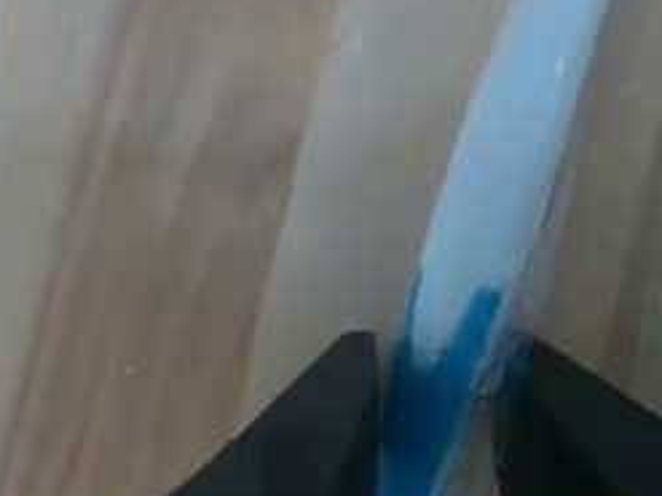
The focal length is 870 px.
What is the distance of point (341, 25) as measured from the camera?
110mm

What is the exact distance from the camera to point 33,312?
11.7 cm

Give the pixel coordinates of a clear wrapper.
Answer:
(510, 116)

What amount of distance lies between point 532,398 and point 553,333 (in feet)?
0.077

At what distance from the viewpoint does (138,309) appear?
0.379 ft

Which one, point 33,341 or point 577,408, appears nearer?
point 577,408

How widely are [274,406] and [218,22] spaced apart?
53mm

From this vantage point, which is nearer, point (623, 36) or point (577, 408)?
point (577, 408)

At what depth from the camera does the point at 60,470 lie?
0.118 m

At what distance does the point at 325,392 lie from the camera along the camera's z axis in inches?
3.36

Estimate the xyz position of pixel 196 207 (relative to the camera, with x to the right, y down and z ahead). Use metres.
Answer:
(-0.017, -0.005, 0.114)

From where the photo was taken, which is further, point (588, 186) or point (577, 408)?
point (588, 186)

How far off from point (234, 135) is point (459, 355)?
0.040 meters

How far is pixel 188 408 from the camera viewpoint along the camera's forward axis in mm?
116

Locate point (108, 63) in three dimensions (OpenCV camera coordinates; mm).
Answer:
(-29, -24, 113)

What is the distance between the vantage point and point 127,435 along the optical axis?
0.384 feet

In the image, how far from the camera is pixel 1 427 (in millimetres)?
119
